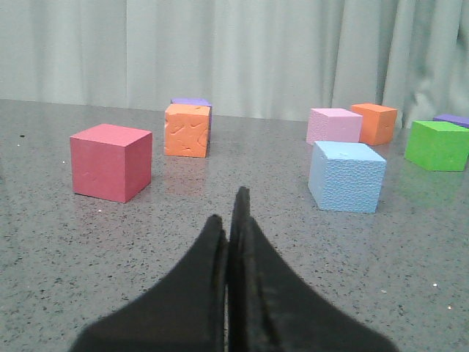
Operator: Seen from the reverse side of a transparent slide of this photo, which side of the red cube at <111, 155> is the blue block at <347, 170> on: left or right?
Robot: left
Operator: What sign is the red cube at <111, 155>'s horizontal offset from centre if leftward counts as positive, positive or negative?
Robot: positive
